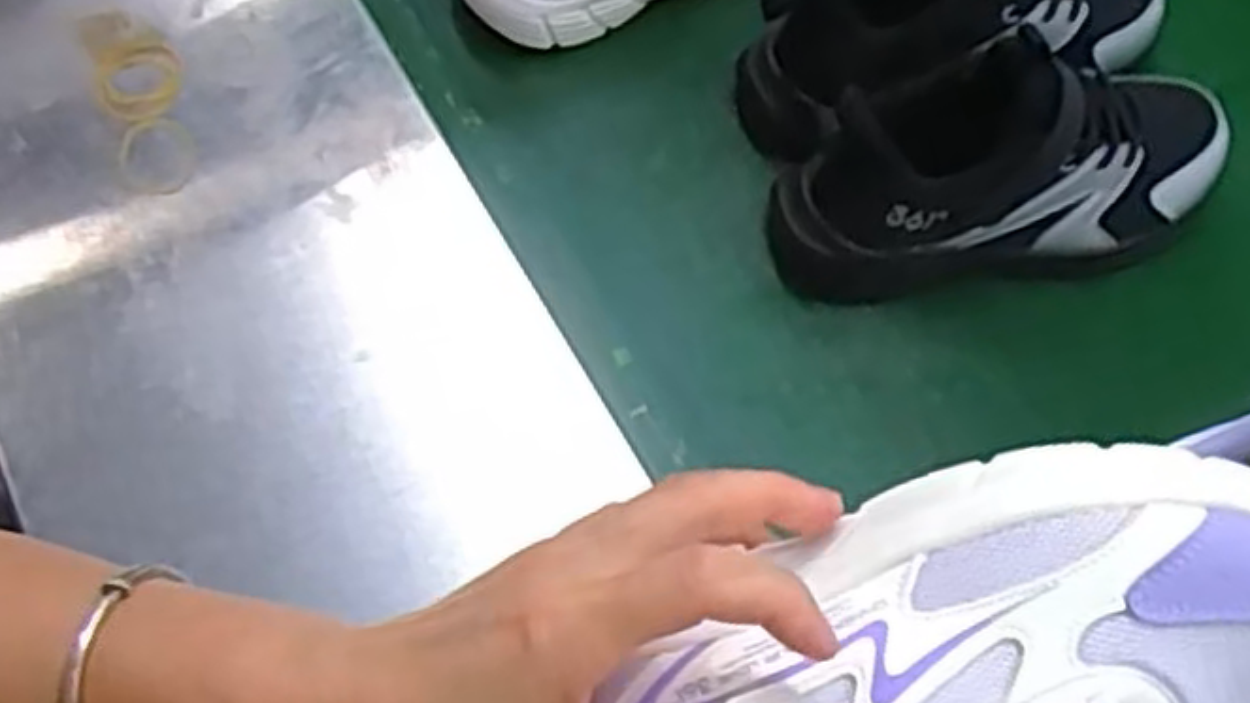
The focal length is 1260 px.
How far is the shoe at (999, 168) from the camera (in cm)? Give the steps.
Edge pixels: (767, 198), (1230, 126)
True size across the line of sight ≈ 21.2 cm
Size in the image = √((1230 − 767)² + (198 − 126)²) = 469 px
Depth = focal length × true size ÷ size in the image = 1260 × 21.2 ÷ 469 = 57.0 cm
